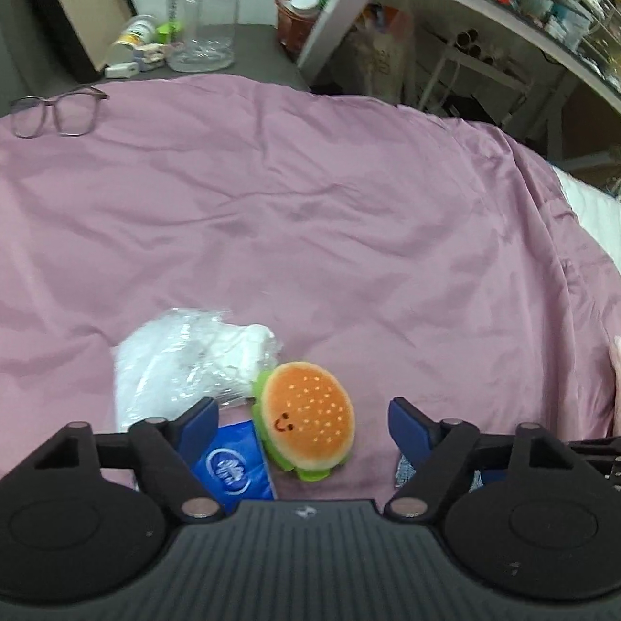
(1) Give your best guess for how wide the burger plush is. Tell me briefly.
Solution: Measured across, the burger plush comes to 51 mm.
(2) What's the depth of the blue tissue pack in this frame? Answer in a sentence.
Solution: The blue tissue pack has a depth from the camera of 164 mm.
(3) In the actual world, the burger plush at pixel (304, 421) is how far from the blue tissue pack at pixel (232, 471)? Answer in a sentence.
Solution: The actual distance between the burger plush at pixel (304, 421) and the blue tissue pack at pixel (232, 471) is close to 44 mm.
